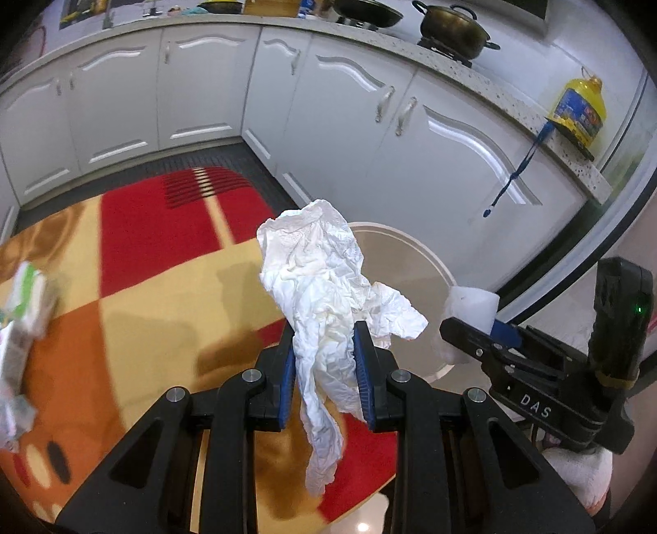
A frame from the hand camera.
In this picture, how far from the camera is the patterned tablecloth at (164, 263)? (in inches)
about 7.5in

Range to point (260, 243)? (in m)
about 0.130m

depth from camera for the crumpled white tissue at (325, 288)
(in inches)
about 4.5in

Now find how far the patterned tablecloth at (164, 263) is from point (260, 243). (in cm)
about 12.4cm

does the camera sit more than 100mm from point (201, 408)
no

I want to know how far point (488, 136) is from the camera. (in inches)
about 14.3in

